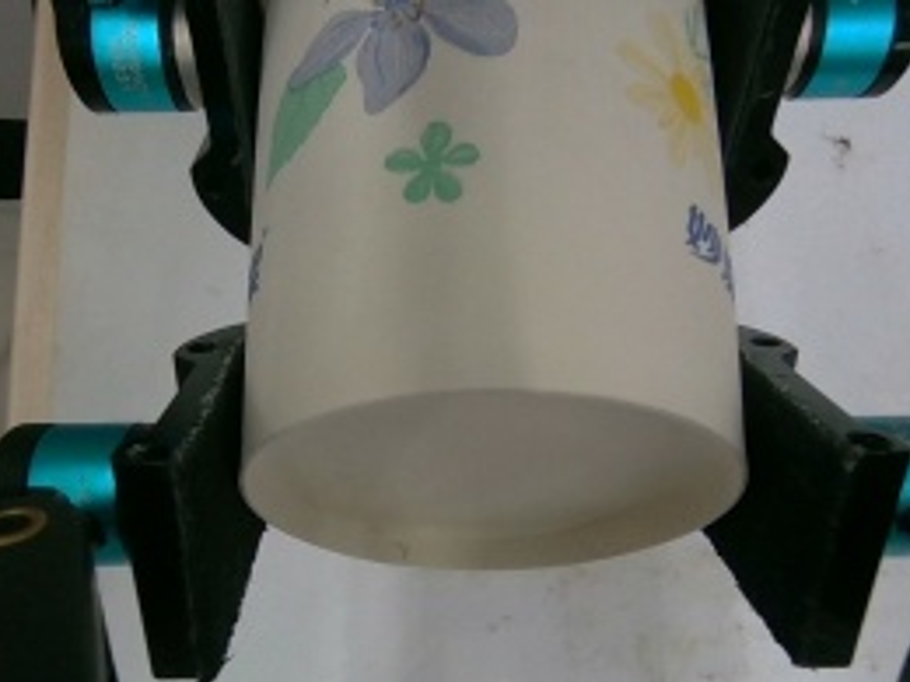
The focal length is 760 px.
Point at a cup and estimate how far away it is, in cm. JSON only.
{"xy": [495, 375], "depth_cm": 6.4}
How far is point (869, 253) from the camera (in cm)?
25.3
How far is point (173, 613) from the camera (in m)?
0.081
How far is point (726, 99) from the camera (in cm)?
10.6
